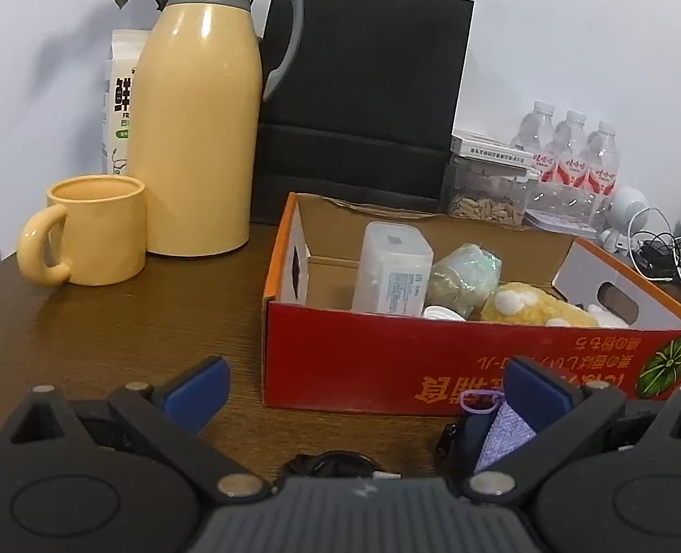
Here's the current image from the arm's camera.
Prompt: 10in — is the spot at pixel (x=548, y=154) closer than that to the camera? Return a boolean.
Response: false

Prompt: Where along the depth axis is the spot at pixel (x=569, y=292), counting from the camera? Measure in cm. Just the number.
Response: 44.0

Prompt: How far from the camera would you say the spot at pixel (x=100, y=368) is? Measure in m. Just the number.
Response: 0.244

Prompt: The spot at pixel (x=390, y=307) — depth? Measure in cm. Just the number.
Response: 27.9

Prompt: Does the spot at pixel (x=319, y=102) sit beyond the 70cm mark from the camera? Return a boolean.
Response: false

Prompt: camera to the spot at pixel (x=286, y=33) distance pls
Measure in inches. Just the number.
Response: 18.6

